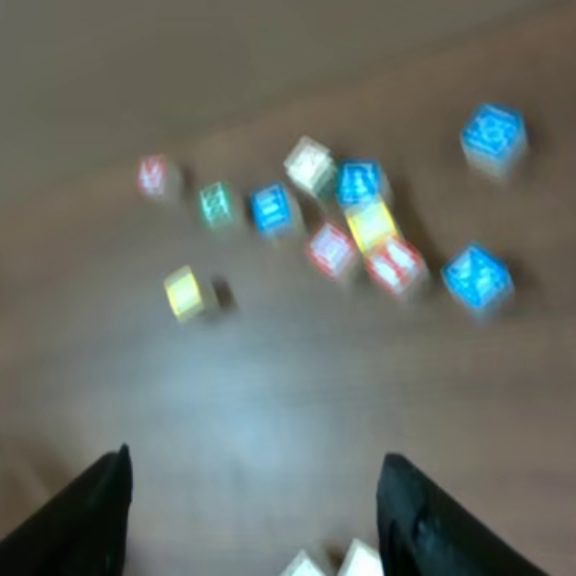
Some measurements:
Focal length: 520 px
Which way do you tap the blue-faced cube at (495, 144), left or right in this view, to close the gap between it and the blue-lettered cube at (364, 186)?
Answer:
Left.
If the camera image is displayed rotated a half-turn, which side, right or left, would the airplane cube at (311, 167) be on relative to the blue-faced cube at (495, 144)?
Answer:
Right.
